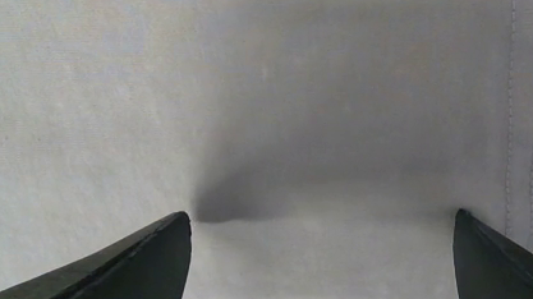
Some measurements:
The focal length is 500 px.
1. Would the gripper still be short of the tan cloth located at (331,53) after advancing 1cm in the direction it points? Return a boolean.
true
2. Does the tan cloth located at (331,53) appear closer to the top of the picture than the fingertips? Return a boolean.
true
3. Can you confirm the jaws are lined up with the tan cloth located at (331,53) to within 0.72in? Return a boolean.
false
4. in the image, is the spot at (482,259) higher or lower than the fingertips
lower
